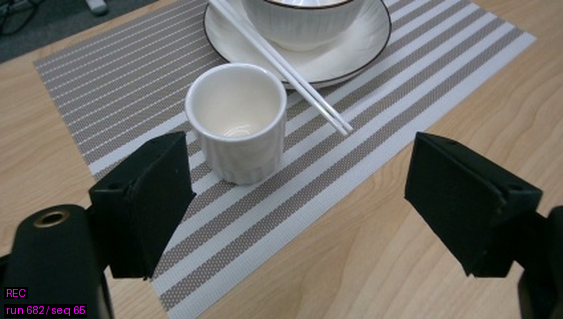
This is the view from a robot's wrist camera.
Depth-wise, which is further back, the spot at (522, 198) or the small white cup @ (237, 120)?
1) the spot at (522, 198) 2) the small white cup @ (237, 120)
2)
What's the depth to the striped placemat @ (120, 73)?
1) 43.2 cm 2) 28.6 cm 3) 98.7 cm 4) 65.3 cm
2)
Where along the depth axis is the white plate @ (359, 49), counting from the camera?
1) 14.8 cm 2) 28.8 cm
2)
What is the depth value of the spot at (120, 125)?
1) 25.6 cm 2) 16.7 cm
1)
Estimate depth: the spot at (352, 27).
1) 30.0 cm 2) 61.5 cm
1)
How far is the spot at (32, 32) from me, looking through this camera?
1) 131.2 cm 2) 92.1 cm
1)
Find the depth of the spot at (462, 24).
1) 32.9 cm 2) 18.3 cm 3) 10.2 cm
1)
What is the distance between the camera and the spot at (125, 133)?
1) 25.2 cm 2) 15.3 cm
1)
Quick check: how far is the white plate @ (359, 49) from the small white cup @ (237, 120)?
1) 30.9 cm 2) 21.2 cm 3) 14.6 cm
3)
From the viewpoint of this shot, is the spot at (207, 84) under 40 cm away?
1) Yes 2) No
1)
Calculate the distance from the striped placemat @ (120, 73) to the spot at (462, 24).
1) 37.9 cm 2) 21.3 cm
1)
